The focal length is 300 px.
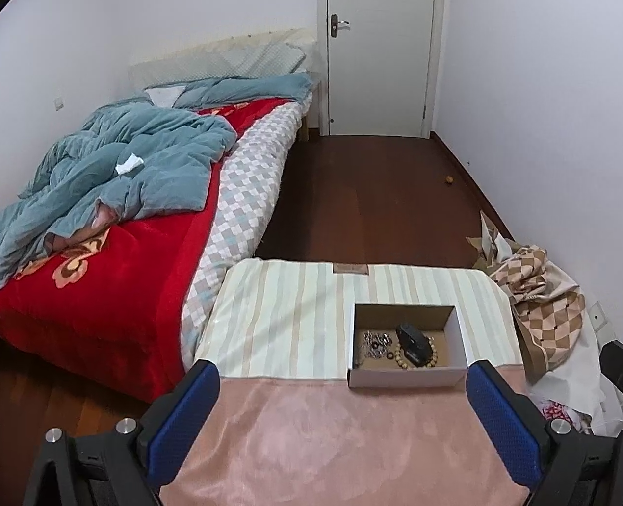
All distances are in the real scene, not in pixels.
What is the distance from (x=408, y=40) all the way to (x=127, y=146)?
2054 millimetres

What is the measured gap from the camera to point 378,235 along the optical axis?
55.87 inches

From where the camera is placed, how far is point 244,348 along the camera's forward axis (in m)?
0.50

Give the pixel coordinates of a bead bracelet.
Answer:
(413, 361)

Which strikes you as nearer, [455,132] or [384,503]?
[384,503]

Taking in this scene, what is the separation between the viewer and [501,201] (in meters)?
1.33

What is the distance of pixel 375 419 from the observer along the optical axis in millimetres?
395

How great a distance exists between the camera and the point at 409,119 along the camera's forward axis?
227.1cm

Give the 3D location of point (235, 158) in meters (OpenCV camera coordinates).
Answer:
(-0.267, -0.329, 0.990)

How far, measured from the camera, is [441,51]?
1.81 metres

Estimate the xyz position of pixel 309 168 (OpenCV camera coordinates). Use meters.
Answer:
(-0.021, -0.569, 1.971)

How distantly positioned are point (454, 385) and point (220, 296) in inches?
18.66

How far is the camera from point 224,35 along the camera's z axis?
177.4 centimetres

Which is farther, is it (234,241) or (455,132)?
(455,132)

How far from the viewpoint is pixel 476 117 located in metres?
1.51

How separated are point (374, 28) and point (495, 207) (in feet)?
5.21

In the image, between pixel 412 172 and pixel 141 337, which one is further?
pixel 412 172

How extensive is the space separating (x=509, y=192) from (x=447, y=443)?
132.9 centimetres
